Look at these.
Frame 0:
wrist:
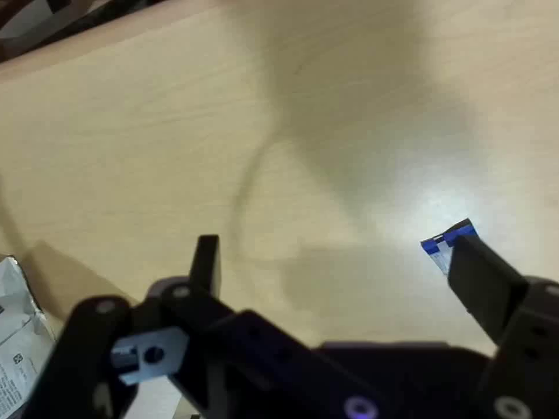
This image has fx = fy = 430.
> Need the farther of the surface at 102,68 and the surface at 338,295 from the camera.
the surface at 338,295
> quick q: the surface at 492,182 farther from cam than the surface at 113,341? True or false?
true
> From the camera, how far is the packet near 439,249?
61.3 cm
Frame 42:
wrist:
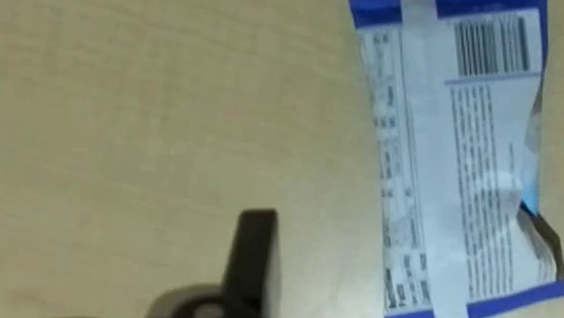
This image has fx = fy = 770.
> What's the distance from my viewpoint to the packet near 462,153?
27.7 cm
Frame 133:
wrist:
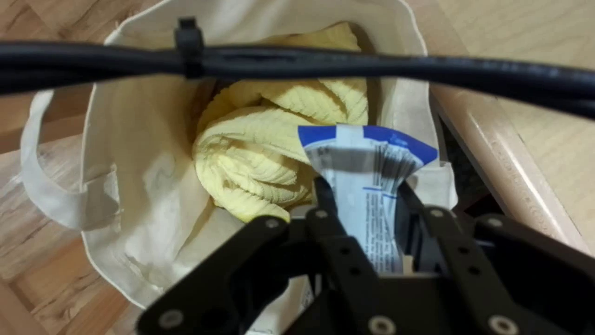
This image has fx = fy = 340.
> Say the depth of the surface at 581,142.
24.4 cm
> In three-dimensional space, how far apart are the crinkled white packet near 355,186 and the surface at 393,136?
3.0 cm
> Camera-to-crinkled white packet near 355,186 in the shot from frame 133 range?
16.0 cm
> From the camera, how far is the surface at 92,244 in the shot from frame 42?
32.7 cm
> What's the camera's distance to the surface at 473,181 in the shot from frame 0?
56.7 cm
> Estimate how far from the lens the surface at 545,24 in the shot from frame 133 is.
23.0 cm
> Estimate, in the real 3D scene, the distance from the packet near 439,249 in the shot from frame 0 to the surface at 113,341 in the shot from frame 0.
58.1 cm
